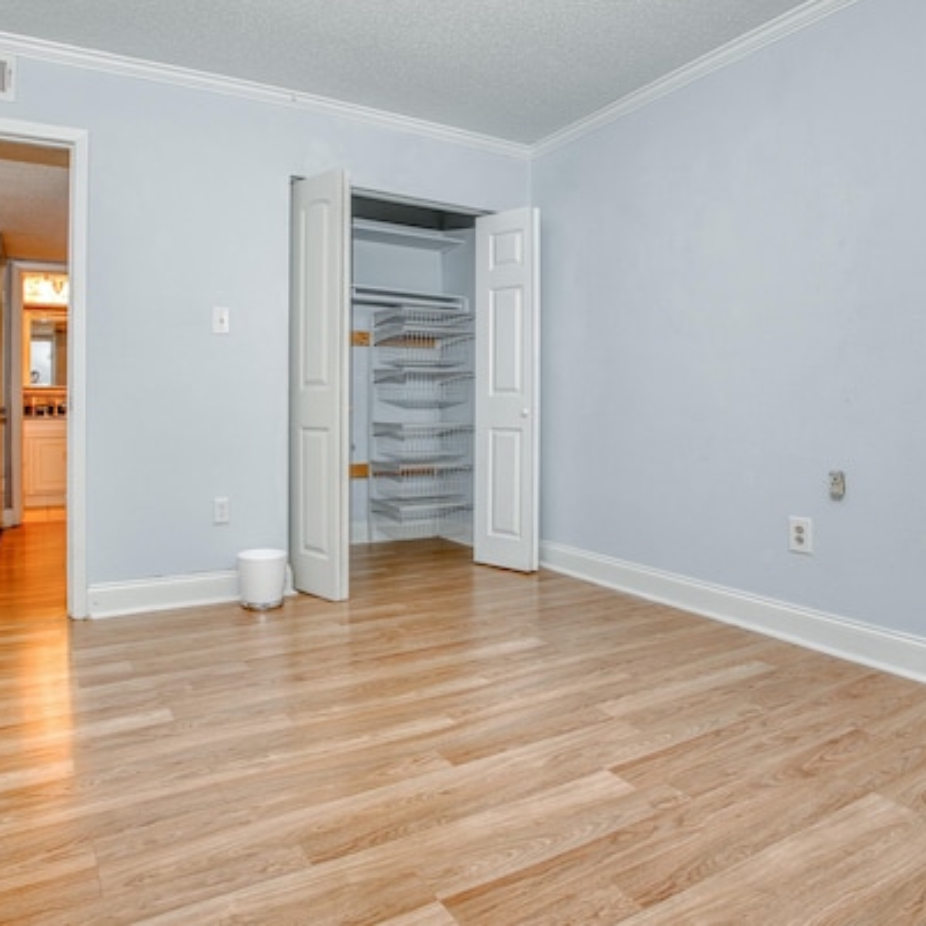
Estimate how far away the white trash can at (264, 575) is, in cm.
322.9
